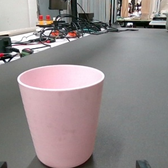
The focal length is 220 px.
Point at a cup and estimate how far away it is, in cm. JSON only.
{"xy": [62, 115], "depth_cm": 16.9}
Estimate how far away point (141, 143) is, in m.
0.238
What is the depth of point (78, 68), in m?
0.223
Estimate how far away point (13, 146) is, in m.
0.234
